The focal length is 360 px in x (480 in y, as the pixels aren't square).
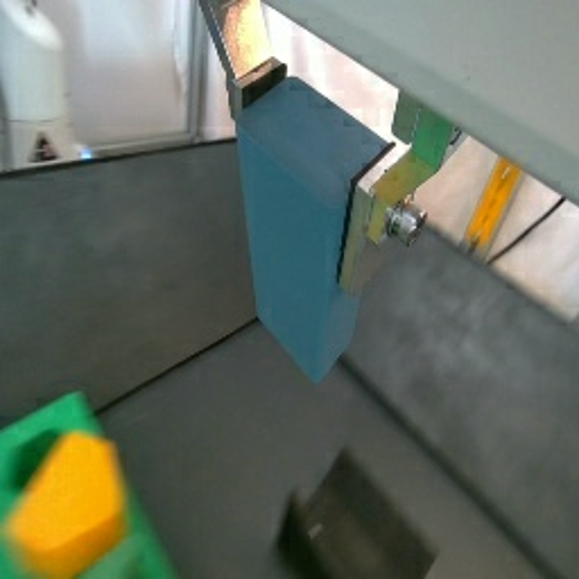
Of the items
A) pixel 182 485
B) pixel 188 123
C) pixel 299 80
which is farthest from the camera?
pixel 188 123

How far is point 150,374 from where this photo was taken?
17.28 inches

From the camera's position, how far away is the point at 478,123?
0.063 meters

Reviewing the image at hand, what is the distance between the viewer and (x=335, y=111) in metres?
0.126

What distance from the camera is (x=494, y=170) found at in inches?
20.26

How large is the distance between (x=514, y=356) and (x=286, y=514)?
0.341 meters

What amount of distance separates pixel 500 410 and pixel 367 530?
21.7 cm

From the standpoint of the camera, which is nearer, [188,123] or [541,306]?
[541,306]

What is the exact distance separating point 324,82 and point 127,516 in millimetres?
672

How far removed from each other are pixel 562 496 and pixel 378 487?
223 mm

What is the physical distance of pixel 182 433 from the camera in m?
0.411

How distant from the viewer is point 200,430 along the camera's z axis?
1.372 ft

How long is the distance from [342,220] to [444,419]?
43.0 centimetres

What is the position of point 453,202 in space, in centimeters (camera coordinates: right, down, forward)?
(29.1, -11.5, 59.9)

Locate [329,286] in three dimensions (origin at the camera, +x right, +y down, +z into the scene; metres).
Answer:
(0.017, -0.002, 0.130)

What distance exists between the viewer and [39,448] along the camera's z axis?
0.327 m

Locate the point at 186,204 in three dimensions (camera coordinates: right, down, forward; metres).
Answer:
(-0.132, -0.090, 0.487)

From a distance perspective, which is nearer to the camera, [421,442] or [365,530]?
[365,530]

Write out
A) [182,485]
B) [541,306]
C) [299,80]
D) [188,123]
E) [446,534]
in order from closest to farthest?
[299,80] < [182,485] < [446,534] < [541,306] < [188,123]

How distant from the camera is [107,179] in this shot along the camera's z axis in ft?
1.388

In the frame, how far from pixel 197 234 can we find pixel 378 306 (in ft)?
0.912

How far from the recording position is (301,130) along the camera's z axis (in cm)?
12.2

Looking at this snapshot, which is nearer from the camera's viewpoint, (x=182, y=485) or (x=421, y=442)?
(x=182, y=485)
